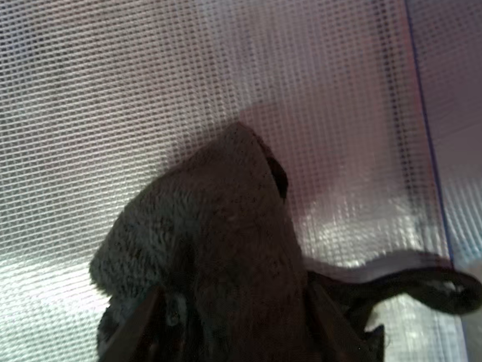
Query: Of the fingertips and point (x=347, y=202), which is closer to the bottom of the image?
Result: the fingertips
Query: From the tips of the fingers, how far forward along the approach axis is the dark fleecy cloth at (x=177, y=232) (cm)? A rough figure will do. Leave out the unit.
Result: 1
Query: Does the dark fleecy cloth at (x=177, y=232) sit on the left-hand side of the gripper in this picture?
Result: yes
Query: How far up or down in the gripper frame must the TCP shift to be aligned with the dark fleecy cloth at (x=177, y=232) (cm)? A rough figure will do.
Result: up 2
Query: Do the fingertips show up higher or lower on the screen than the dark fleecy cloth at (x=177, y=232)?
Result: lower
